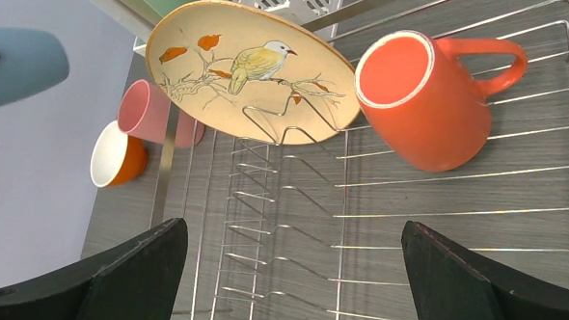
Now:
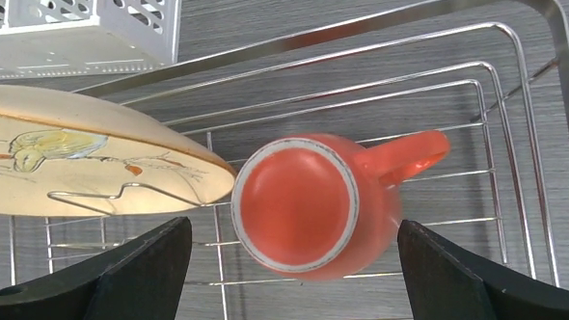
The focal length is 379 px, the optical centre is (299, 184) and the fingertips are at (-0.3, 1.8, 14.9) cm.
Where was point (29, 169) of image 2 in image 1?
[236, 90]
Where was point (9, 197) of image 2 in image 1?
[220, 118]
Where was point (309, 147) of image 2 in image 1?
[407, 35]
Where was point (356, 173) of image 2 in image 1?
[435, 45]
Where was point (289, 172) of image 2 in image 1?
[393, 51]
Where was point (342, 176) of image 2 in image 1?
[425, 46]
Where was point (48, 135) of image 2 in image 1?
[255, 52]
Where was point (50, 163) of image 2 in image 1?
[249, 84]
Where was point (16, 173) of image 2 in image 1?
[228, 94]
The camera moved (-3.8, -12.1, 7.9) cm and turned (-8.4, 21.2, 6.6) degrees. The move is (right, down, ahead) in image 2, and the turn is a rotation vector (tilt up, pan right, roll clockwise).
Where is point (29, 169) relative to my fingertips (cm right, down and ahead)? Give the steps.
In image 1: (236, 90)
Lens distortion: small
With the camera's turn undone = (236, 90) rotated by (8.4, -21.2, -6.6) degrees = (49, 26)
Parallax in y = 26 − 169 = -143 px
Pixels from centre = 26 − 184 = -158 px
Depth = (focal length × move down − pixels from centre × move ahead) / parallax = (379 × (-12.1) − (-158) × 7.9) / (-143) = (-4585.9 − (-1248.2)) / (-143) = -3337.7 / (-143) = 23.3 cm
Right of the camera ≈ -16.8 cm
Down from the camera ≈ -1.0 cm
Offset = (right, down, depth) − fingertips = (-16.8, -1.0, 23.3) − (-0.3, 1.8, 14.9) = (-16.5, -2.8, 8.4) cm
Between the fingers? no
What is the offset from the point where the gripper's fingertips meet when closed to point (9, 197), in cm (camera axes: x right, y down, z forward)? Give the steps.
In image 1: (220, 118)
Lens distortion: small
With the camera's turn undone = (220, 118) rotated by (8.4, -21.2, -6.6) degrees = (33, 62)
Parallax in y = 62 − 197 = -135 px
Pixels from centre = 62 − 184 = -122 px
Depth = (focal length × move down − pixels from centre × move ahead) / parallax = (379 × (-12.1) − (-122) × 7.9) / (-135) = (-4585.9 − (-963.8)) / (-135) = -3622.1 / (-135) = 26.8 cm
Right of the camera ≈ -20.8 cm
Down from the camera ≈ 0.9 cm
Offset = (right, down, depth) − fingertips = (-20.8, 0.9, 26.8) − (-0.3, 1.8, 14.9) = (-20.5, -0.9, 11.9) cm
Between the fingers? no
